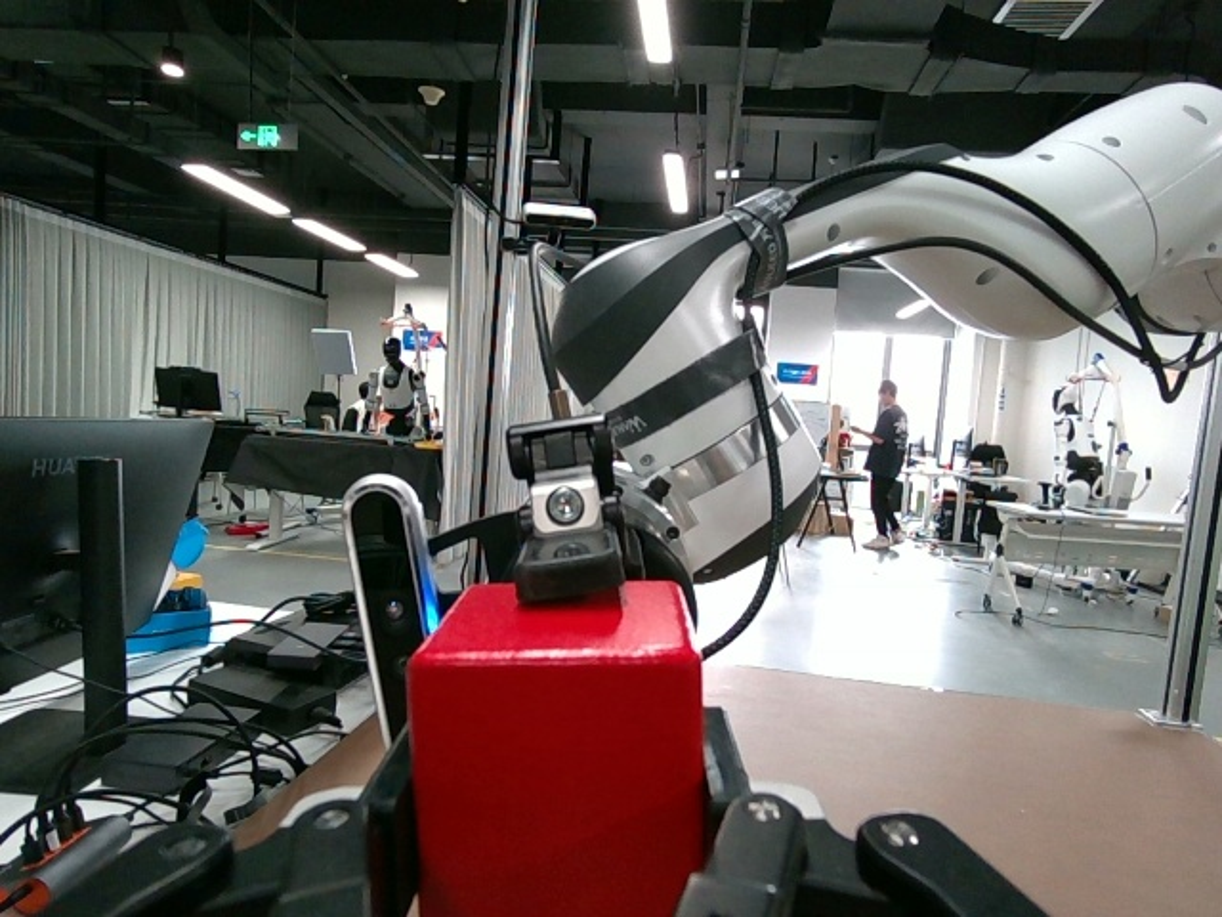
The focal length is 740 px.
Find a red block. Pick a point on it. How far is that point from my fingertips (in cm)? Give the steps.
Where the fingertips would meet: at (570, 746), depth ≈ 16.4 cm
Red block: at (552, 746), depth ≈ 11.6 cm
Forward = object depth - fingertip depth = 11.6 - 16.4 = -4.8 cm
Right of the fingertips ≈ 0.0 cm
Down from the fingertips ≈ -1.8 cm
Total distance = √(forward² + right² + down²) = √((-4.8)² + 0.0² + (-1.8)²) = 5.1 cm
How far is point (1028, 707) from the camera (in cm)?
122.4
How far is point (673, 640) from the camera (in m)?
0.123
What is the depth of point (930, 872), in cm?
9.8
